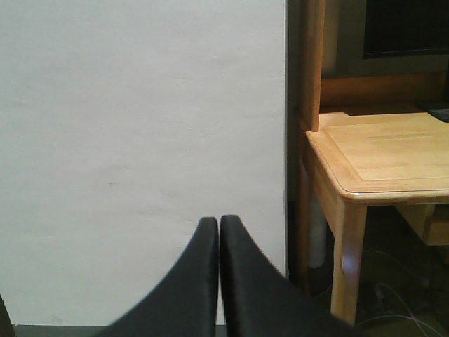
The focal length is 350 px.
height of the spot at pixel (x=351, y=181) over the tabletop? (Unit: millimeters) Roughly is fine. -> 0 mm
